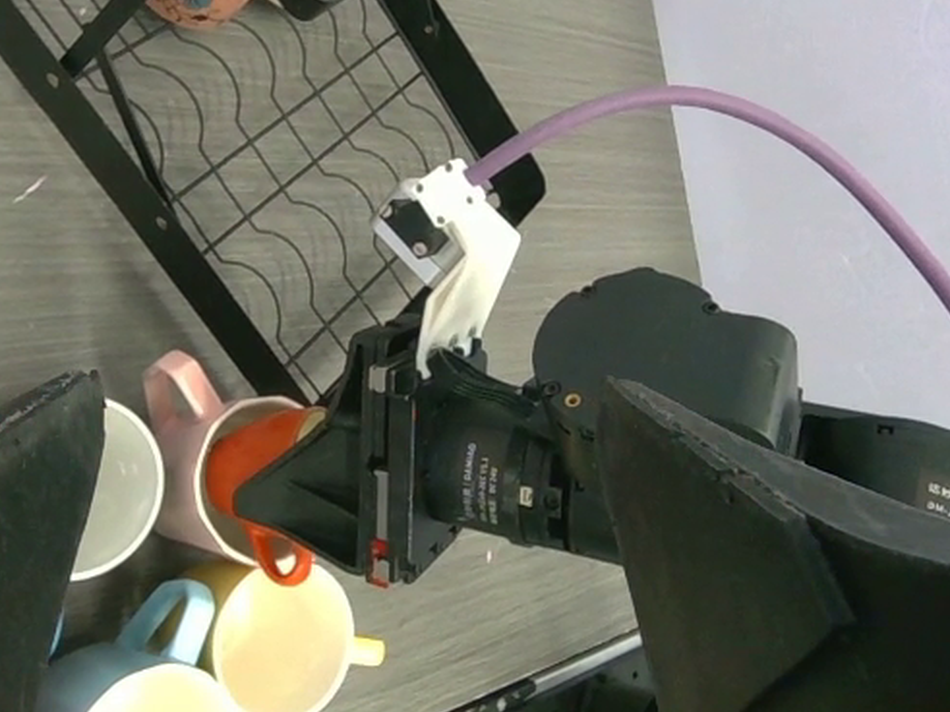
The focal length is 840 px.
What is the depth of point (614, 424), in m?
0.14
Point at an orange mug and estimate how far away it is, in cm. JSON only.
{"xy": [244, 451], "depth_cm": 40.0}
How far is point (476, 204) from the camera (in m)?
0.31
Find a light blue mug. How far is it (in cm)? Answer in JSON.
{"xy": [124, 697], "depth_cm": 36.2}
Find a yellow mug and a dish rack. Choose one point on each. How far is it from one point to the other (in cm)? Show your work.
Yellow mug: at (285, 649), depth ~ 42.3 cm
Dish rack: at (250, 126), depth ~ 55.6 cm
Offset in the image plane ~ 29.3 cm
Depth offset = 55.6 - 42.3 = 13.3 cm
Straight-line distance = sqrt(offset in the image plane**2 + depth offset**2) = sqrt(29.3**2 + 13.3**2) = 32.2 cm
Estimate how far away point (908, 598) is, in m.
0.07
